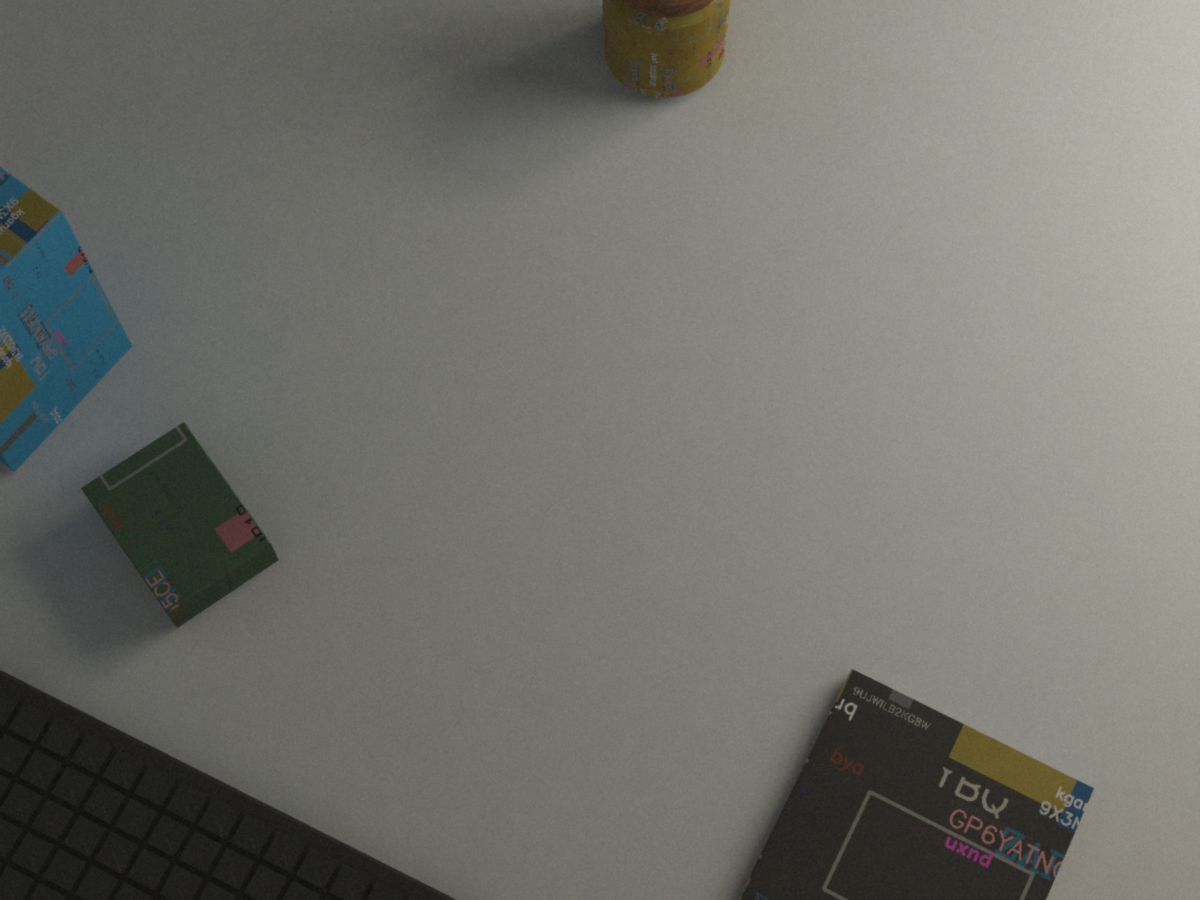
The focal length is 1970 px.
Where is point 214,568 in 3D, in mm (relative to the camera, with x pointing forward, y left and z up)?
(1040, 204, -63)

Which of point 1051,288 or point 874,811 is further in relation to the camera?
point 1051,288

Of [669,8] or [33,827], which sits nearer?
[33,827]

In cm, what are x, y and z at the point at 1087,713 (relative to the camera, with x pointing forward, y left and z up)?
(103.9, -25.7, -13.9)

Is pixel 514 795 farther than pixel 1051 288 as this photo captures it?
No

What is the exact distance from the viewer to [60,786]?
3.308 ft

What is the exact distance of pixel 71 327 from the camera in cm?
104.9

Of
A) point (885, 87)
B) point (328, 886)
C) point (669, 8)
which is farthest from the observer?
point (885, 87)

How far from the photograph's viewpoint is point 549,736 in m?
1.035

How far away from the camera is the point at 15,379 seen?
1032mm

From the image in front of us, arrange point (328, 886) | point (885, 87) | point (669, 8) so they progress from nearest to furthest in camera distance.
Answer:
1. point (328, 886)
2. point (669, 8)
3. point (885, 87)

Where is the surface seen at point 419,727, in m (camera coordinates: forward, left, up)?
(1.037, 0.095, -0.146)

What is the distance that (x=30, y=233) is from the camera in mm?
968

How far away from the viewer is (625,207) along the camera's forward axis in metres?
1.154

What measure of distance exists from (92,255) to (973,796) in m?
0.582

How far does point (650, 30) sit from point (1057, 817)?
48.4 cm

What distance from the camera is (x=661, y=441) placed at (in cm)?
109.8

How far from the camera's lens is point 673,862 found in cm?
101.0

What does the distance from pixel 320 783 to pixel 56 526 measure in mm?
209

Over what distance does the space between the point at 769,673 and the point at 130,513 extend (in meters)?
0.352

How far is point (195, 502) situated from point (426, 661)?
0.493ft

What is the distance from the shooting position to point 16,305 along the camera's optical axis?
0.990 meters

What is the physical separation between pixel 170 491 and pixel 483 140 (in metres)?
0.286
